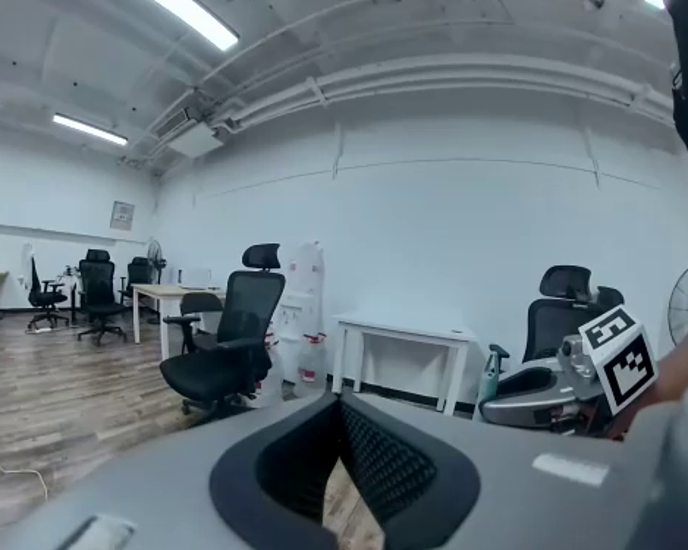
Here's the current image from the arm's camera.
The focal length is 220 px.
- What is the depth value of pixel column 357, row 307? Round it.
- 6 ft
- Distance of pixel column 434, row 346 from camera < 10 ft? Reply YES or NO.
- YES
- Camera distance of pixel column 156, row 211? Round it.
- 12 ft
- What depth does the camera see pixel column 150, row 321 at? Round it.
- 10 ft
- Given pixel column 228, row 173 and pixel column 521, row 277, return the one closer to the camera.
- Pixel column 521, row 277
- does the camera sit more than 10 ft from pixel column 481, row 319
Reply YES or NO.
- NO
